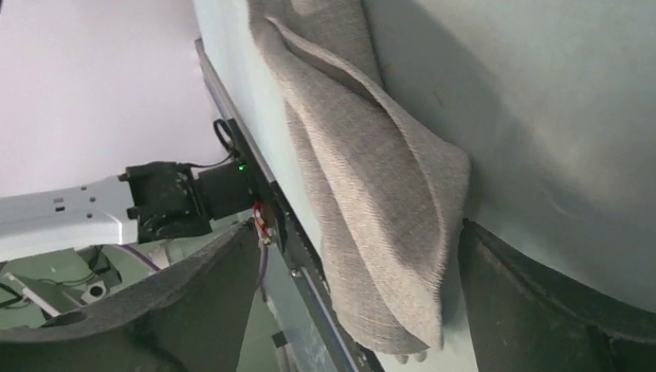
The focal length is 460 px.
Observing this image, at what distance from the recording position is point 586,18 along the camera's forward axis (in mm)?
92

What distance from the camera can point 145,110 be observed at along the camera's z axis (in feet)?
2.634

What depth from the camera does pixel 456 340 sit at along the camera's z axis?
203mm

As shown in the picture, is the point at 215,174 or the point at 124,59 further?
the point at 124,59

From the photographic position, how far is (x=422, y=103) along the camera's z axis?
0.165m

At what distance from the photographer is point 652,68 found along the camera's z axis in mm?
82

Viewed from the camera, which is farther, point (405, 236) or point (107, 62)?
point (107, 62)

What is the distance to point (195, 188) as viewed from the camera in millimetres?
544

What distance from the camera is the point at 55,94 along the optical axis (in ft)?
2.376

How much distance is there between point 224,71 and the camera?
0.570 m

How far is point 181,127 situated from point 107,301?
0.810m

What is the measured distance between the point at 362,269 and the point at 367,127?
0.087 m

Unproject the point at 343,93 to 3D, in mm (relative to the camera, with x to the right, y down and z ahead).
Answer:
(6, -32, 158)

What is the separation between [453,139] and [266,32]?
100 millimetres

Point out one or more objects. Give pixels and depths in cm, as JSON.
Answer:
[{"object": "cloth", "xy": [376, 187], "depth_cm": 14.1}]

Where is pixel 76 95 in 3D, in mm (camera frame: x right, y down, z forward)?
(-393, -142, 740)

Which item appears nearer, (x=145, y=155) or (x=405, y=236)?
(x=405, y=236)
